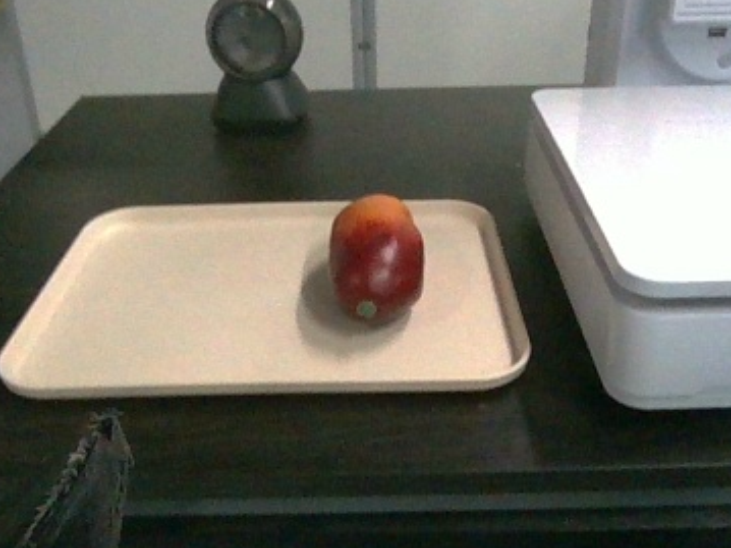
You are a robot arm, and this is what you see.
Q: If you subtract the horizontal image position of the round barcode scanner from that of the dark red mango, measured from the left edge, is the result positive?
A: yes
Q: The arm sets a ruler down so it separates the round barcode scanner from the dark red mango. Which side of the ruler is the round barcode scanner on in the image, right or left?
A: left
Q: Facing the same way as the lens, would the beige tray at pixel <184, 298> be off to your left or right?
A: left
